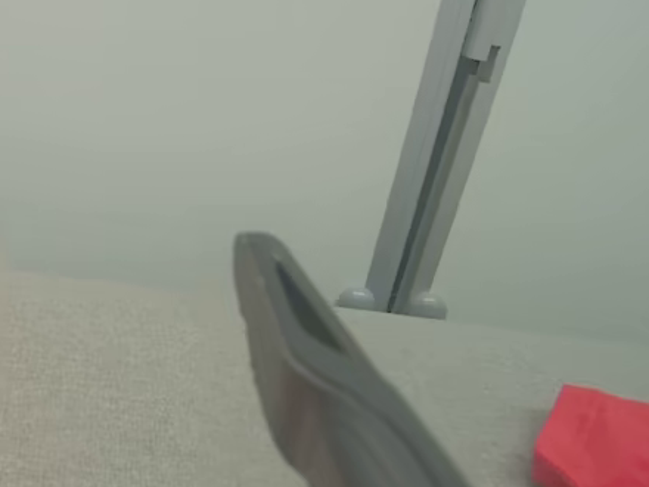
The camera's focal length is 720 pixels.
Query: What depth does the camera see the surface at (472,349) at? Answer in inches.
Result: Looks like 18.7in.
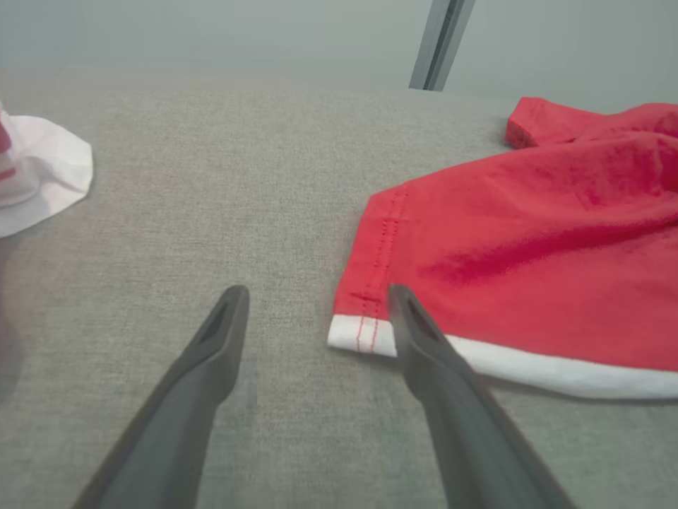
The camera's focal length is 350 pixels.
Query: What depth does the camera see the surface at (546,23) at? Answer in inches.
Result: Looks like 23.9in.
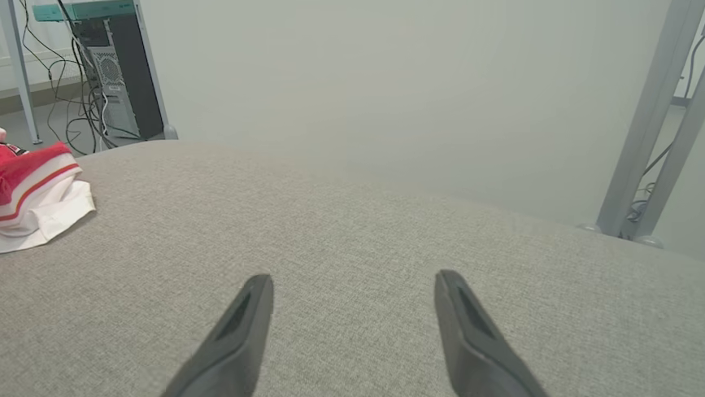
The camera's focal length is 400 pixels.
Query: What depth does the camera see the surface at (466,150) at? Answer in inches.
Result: Looks like 24.7in.
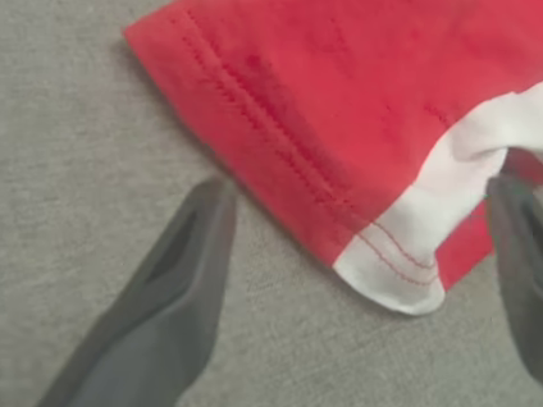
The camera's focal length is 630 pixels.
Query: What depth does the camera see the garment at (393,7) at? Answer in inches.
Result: Looks like 6.9in.
